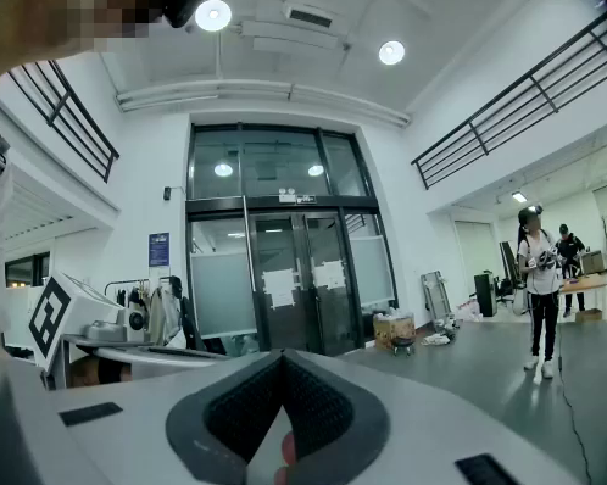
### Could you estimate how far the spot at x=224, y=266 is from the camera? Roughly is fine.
258 cm

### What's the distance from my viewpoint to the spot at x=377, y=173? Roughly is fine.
368 cm

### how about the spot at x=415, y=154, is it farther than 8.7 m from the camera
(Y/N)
N

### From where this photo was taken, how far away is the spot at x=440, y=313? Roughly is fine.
309 cm

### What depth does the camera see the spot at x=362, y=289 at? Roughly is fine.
320 cm

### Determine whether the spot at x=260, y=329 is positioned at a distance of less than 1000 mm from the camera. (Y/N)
N

